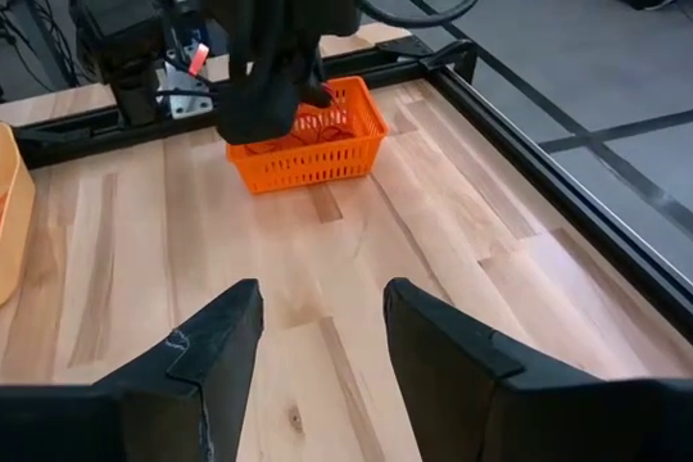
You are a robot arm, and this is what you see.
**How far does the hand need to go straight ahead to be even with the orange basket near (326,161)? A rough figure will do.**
Roughly 30 centimeters.

